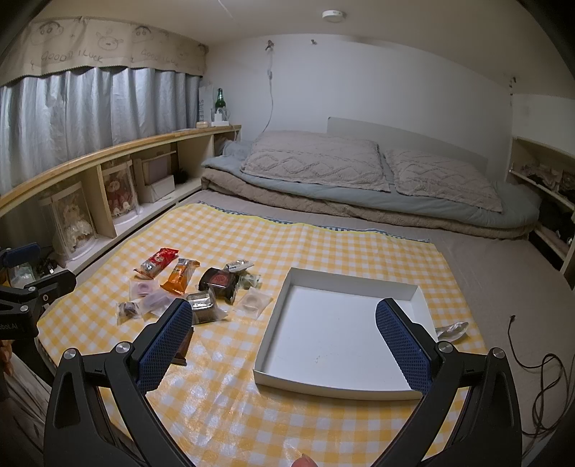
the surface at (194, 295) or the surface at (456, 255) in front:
The surface at (194, 295).
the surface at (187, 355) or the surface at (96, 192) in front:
The surface at (187, 355).
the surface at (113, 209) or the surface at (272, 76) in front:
The surface at (113, 209).
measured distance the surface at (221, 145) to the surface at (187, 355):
1135 millimetres.
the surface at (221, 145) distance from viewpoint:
1171 millimetres.
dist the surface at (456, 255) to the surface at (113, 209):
1296 millimetres.
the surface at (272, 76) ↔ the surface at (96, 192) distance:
1162 millimetres.
